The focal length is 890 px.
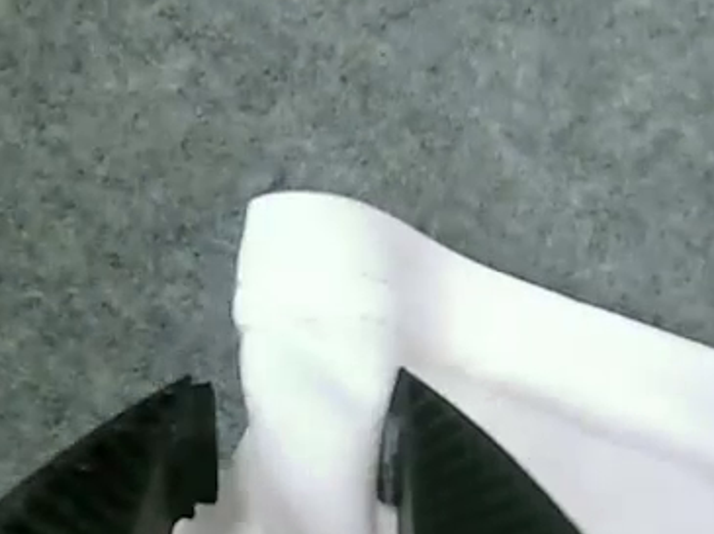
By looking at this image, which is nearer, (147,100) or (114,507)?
(114,507)

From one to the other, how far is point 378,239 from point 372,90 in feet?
0.092

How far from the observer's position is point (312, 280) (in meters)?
0.142

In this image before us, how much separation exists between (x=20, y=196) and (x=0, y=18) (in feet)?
0.103

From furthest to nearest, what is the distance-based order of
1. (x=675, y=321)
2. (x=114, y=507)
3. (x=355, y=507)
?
(x=675, y=321), (x=355, y=507), (x=114, y=507)

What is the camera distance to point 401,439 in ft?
0.403

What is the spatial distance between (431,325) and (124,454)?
5.5cm

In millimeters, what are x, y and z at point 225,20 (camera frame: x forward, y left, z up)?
(154, 23, 43)

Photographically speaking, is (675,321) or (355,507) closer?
(355,507)

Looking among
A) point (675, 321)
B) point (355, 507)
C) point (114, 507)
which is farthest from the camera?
point (675, 321)

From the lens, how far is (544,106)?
15.7 cm

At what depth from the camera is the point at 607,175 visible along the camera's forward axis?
15.7 centimetres

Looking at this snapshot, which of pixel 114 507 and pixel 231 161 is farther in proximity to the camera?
pixel 231 161

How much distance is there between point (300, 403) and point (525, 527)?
4.5 cm

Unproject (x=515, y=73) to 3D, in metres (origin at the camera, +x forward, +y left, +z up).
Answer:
(0.157, -0.027, 0.033)

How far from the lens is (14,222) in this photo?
0.147 m

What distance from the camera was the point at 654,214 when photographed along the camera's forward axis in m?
0.157

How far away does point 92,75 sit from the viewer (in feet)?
0.495

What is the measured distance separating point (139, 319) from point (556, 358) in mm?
68

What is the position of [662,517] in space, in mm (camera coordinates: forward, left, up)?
(142, -47, -39)

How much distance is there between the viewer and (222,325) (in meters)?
0.148

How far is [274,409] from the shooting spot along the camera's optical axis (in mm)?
136

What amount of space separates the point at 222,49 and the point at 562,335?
0.074m
